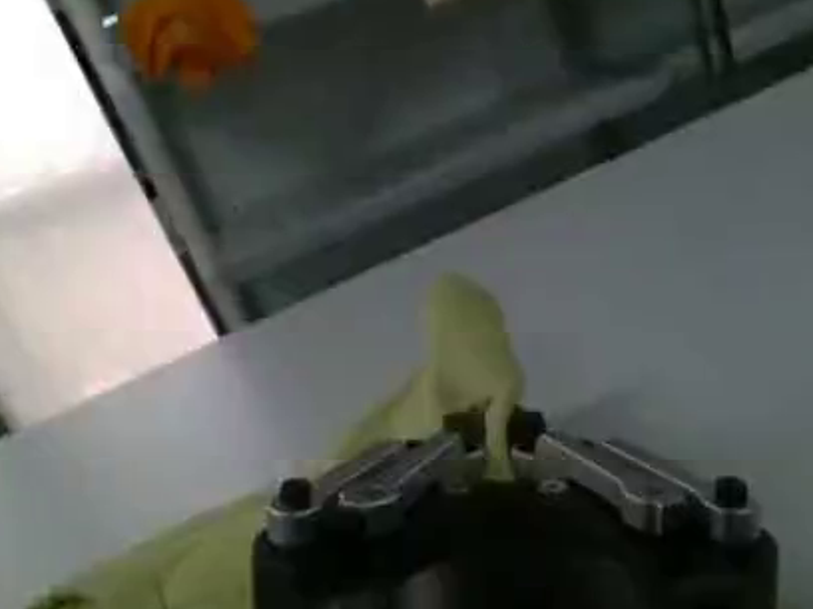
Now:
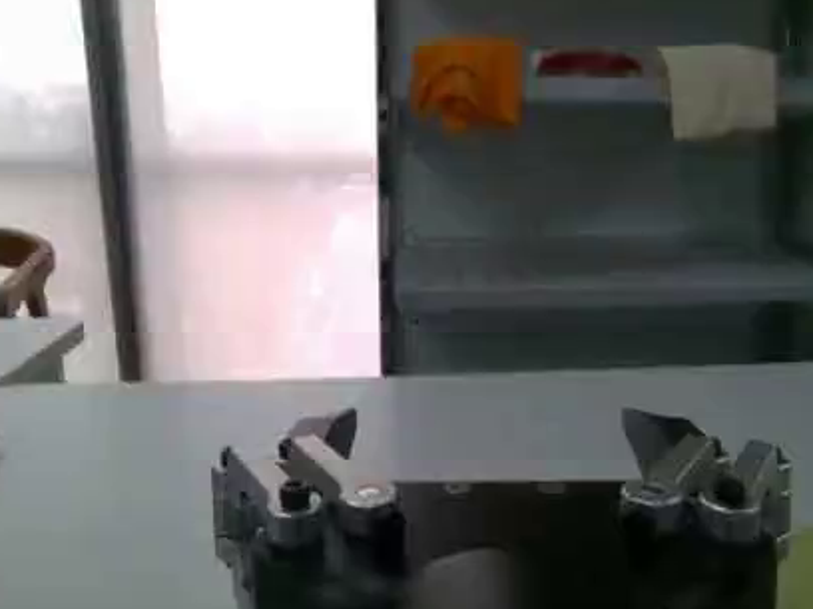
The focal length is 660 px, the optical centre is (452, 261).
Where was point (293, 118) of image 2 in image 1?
[60, 136]
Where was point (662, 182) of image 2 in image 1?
[456, 55]
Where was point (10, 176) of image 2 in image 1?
out of view
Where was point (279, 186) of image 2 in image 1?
[80, 211]
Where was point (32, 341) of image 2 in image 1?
out of view
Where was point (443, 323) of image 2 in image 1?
[302, 278]
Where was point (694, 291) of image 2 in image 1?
[510, 149]
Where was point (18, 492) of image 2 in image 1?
out of view
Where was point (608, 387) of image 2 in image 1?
[384, 281]
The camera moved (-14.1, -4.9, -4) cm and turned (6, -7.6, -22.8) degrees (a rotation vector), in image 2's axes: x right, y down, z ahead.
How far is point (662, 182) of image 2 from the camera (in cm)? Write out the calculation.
Match in image 1: (456, 55)
Lens distortion: small
Corrected for the turn = (456, 55) rotated by (-6, 7.6, 22.8) degrees = (606, 159)
Shift in x = 606 - 662 = -56 px
Pixels from centre = 606 - 452 = 154 px
Depth = (focal length · move right - pixels from centre · move ahead) / shift = (660 · (-14.1) - 154 · (-4)) / (-56) = (-9306 - (-616)) / (-56) = -8690 / (-56) = 155.2 cm
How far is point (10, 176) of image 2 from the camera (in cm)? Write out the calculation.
Match in image 1: out of view, so can't triangulate
Depth ≈ 167.3 cm
